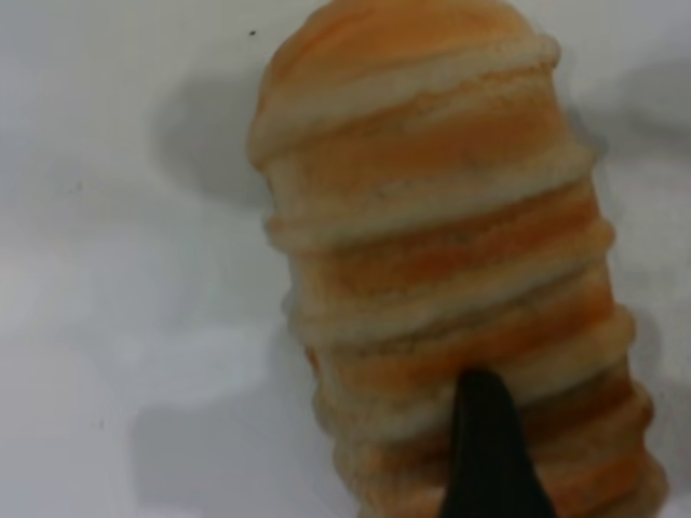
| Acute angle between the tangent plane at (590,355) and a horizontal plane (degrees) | 19 deg |
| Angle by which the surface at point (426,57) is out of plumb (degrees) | 56 deg |
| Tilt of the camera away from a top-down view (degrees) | 6 deg |
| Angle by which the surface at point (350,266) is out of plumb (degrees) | 71 deg |
